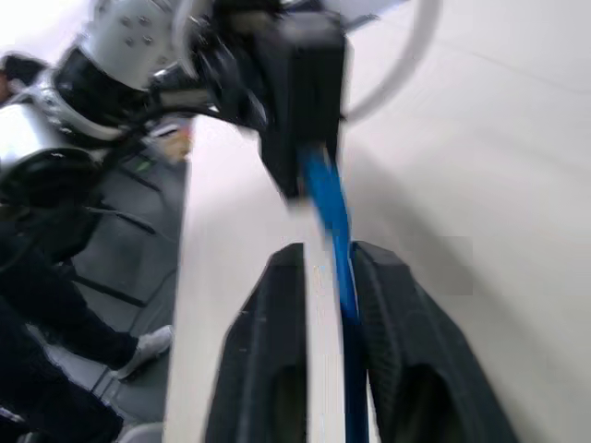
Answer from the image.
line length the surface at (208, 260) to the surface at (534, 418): 260 mm
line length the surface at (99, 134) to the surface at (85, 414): 950 mm
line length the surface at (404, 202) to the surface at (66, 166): 245 mm
